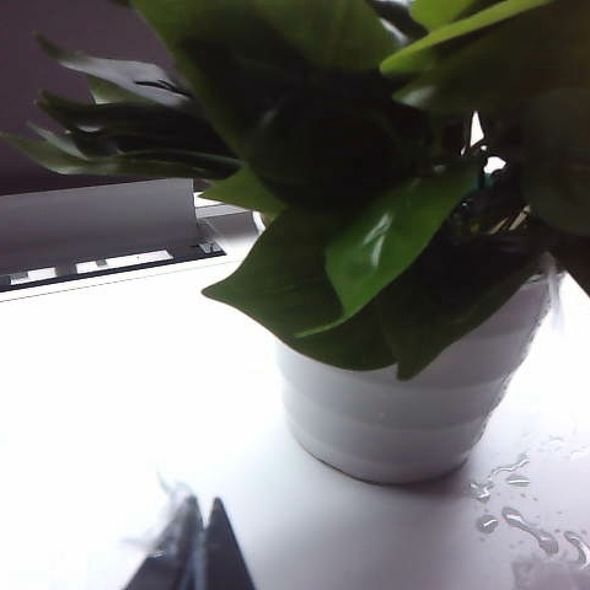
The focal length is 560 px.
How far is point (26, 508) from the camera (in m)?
0.291
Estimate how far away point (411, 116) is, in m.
0.150
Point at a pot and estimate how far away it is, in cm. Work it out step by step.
Position in the image: (382, 429)
Opposite edges: (290, 426), (516, 369)
Apparent span = √((516 - 290)² + (426 - 369)²) = 233 px
Physical span ≈ 12.4 cm
Depth = focal length × physical span / apparent span = 560 × 12.4 / 233 = 29.8 cm
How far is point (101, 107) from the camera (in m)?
0.188
